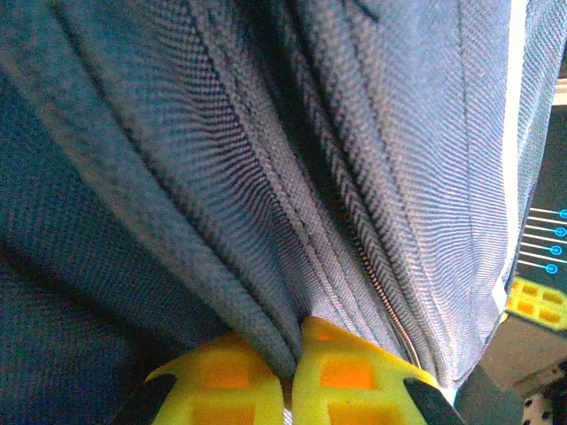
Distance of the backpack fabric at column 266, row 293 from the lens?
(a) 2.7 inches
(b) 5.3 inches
a
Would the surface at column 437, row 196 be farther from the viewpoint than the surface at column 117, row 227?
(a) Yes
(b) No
a
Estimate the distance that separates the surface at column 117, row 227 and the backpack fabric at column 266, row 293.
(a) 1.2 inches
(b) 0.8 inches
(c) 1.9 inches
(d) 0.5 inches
a
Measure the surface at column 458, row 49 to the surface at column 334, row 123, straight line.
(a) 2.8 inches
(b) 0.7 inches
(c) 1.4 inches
c
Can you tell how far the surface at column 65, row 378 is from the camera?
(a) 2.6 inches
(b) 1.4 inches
a
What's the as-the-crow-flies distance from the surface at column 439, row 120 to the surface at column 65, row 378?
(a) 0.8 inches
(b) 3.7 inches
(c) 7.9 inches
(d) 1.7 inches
b
